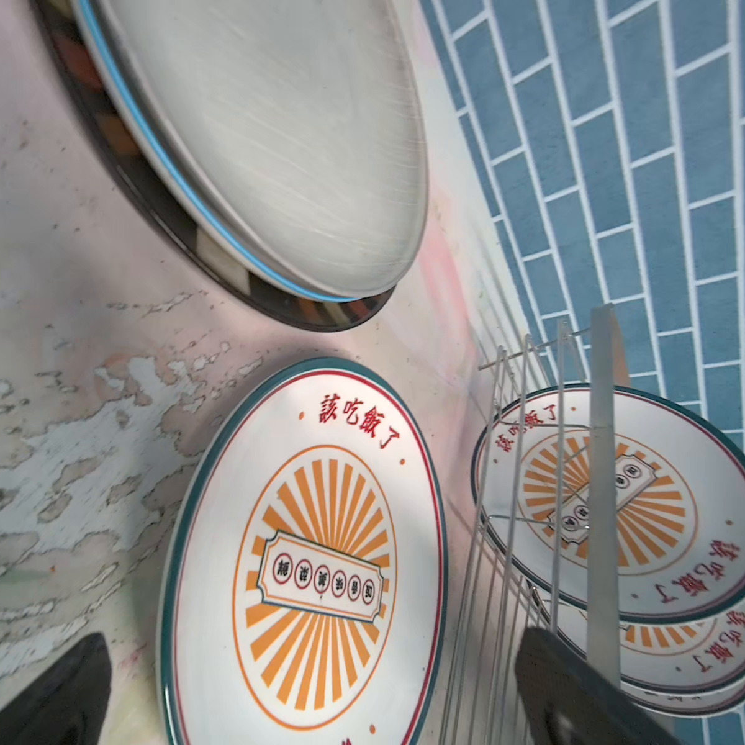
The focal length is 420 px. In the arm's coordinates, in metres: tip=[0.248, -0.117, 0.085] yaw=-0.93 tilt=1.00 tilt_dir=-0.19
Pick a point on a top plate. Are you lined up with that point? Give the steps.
Top plate: at (268, 104)
Going straight down, the gripper lands at: (168, 599)
Error right in the picture ≈ 0.033 m
Error up in the picture ≈ 0.179 m
Picture right, in the arm's axes = (cos(yaw), sin(yaw)) = (cos(-0.93), sin(-0.93)) = (0.598, -0.802)
Picture up, in the arm's axes = (-sin(yaw), cos(yaw)) = (0.802, 0.598)
Move = error right × picture right + error up × picture up = 0.033 × (0.598, -0.802) + 0.179 × (0.802, 0.598) = (0.163, 0.081) m
Goal = tip + move = (0.248, -0.117) + (0.163, 0.081) = (0.411, -0.036) m
Distance to move = √(0.163² + 0.081²) = 0.182 m
Lined up (within 0.02 m)? 0.182 ≥ 0.02, so no
